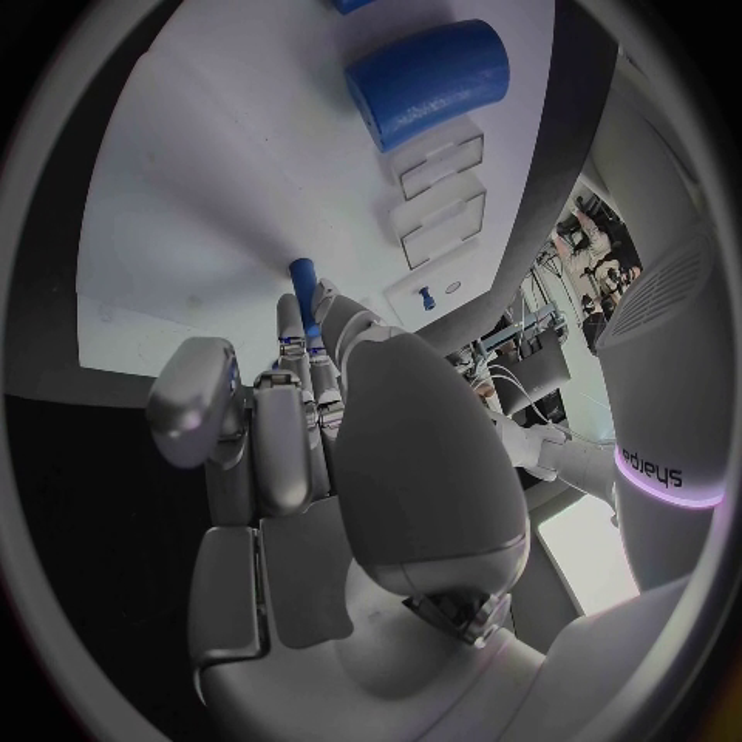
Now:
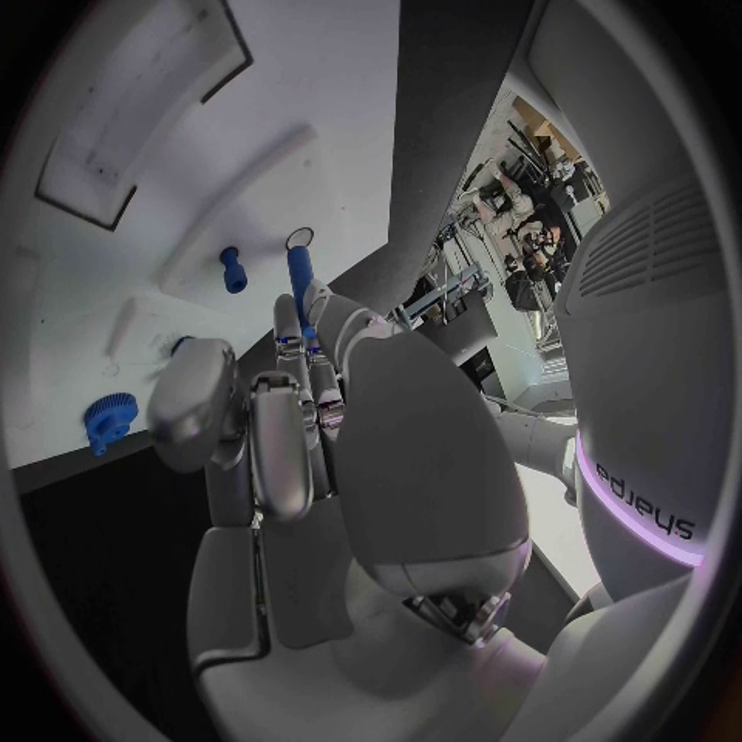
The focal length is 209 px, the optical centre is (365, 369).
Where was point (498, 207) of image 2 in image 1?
[576, 244]
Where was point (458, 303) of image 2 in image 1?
[533, 341]
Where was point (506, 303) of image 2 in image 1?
[582, 346]
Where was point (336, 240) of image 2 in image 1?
[464, 287]
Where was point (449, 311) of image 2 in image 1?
[524, 348]
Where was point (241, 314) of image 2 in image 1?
[400, 323]
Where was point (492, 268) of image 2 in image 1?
[569, 307]
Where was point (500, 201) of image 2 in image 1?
[577, 238]
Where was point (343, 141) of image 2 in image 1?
[484, 241]
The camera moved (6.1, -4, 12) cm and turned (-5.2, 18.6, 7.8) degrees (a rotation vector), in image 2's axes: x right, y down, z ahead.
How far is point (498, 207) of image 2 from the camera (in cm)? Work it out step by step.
In image 1: (576, 244)
Lens distortion: too large to triangulate
Estimated depth ≈ 207.7 cm
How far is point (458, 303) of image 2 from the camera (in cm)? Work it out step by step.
In image 1: (533, 341)
Lens distortion: too large to triangulate
Estimated depth ≈ 135.0 cm
